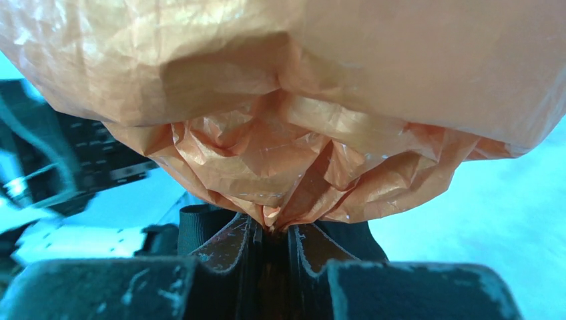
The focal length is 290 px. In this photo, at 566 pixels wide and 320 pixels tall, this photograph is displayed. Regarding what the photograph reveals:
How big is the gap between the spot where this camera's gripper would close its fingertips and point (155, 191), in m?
0.751

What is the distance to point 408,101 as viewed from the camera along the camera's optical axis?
2.49 inches

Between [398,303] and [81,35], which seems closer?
[398,303]

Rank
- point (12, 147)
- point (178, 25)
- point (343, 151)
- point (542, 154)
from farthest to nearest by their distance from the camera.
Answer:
point (542, 154) → point (12, 147) → point (343, 151) → point (178, 25)

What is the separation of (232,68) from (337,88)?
0.023 meters

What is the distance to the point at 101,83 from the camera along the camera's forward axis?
0.066 metres

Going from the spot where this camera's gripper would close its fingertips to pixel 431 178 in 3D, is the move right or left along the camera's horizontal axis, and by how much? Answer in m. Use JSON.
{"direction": "right", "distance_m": 0.053}

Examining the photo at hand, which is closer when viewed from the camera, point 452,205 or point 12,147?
point 12,147

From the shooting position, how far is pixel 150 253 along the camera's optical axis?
49.7cm

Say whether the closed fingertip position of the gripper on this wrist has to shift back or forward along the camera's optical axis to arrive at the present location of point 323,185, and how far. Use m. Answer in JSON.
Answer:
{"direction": "back", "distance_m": 0.056}

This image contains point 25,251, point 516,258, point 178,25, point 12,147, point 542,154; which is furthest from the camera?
point 25,251

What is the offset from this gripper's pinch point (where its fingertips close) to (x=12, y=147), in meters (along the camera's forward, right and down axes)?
(0.050, -0.185, -0.031)

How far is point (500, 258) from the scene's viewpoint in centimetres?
30.7

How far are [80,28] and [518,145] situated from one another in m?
0.113

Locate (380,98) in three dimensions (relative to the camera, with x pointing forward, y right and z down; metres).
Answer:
(0.063, 0.021, -0.014)

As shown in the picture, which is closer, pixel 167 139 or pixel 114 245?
pixel 167 139

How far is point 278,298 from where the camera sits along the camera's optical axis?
0.312ft

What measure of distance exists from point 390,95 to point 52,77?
0.081 metres

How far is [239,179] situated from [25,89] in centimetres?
22.6

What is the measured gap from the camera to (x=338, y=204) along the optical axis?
0.321 ft

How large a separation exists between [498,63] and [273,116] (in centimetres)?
5.2

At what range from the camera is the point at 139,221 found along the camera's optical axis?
32.34 inches

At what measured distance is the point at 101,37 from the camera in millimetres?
62

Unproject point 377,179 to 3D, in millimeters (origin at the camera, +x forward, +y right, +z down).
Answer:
(94, 31, 6)

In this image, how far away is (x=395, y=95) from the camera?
63 mm

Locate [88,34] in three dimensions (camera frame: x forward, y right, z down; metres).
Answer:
(0.062, -0.043, -0.028)
